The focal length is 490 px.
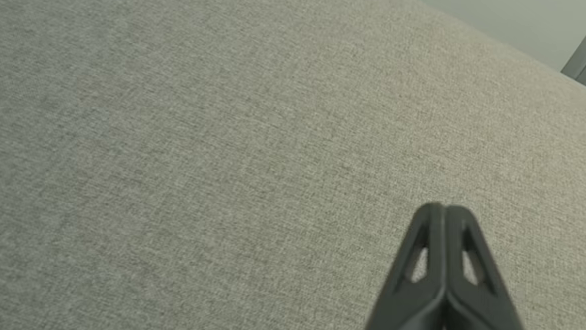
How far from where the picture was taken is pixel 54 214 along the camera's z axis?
196mm

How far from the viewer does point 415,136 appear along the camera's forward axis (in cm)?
27.0

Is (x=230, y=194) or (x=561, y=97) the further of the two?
(x=561, y=97)

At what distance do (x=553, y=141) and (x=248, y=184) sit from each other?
21.6 centimetres

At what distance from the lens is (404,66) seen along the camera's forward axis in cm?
32.2

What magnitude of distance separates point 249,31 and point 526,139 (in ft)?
0.605

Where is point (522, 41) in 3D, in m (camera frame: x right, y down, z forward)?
(0.335, -0.187, 0.679)

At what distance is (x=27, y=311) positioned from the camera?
17.4 centimetres

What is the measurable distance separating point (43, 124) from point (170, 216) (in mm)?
63

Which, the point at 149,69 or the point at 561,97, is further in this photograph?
the point at 561,97

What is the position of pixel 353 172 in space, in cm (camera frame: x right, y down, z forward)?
(2.9, 0.4, 24.0)

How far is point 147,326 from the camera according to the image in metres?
0.177

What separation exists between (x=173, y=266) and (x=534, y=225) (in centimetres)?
17.8

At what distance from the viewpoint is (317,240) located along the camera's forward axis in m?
0.209

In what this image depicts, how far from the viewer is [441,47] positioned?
0.364 m

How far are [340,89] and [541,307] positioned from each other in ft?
0.525

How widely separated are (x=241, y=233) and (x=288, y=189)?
3.1cm

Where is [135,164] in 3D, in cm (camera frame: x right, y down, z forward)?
(-6.0, 0.0, 21.7)

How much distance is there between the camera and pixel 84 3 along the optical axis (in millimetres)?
283

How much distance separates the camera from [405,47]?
0.343 metres
